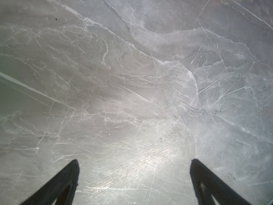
Input: closer to camera: the point at (209, 61) or the soft bright sheen near (153, 160)?
Output: soft bright sheen near (153, 160)
Input: I'm wondering how far the point at (165, 111) is from the point at (227, 32). Report lengths in cm. Just the number.
Output: 25.0
Input: What is the depth value of the point at (165, 111)? Report lengths in cm. Just the number.
Output: 22.4
Input: From this vantage point, how far off is the point at (246, 112)? Report lengths in cm. Just the number.
Output: 29.4
Input: Tell me the distance between the soft bright sheen near (153, 160) and the point at (68, 110). Report lengths in cm. Just the number.
Output: 16.6
